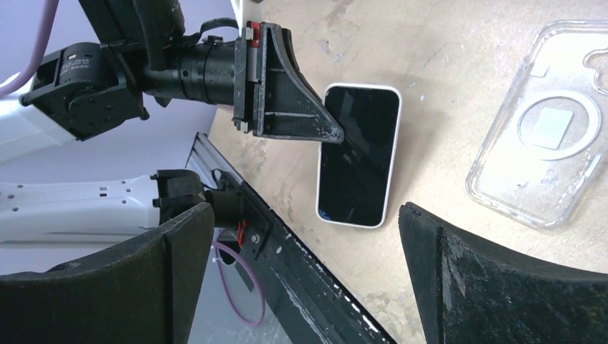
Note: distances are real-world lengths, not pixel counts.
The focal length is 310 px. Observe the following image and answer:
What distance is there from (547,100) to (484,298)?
0.238m

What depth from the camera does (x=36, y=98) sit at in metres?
0.259

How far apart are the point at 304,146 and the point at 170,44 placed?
9.10 inches

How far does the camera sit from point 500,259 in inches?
3.21

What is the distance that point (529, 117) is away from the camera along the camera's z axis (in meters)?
0.252

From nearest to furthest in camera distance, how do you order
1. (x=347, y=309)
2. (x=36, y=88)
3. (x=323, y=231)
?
(x=36, y=88) < (x=347, y=309) < (x=323, y=231)

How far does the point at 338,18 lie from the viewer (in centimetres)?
44.3

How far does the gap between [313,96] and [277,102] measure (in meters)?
0.034

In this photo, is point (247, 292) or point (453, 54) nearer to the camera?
point (453, 54)

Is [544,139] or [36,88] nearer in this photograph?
[544,139]

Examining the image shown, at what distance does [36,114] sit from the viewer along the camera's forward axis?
267 mm

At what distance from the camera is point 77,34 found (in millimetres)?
537

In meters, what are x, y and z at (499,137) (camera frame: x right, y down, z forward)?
(0.164, -0.035, 0.267)

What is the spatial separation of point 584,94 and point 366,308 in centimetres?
27.5

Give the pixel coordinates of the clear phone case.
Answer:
(545, 143)

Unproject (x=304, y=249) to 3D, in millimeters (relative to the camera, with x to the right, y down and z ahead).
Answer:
(-8, 99, 429)

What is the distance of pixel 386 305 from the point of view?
0.325m

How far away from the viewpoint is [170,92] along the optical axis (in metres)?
0.300
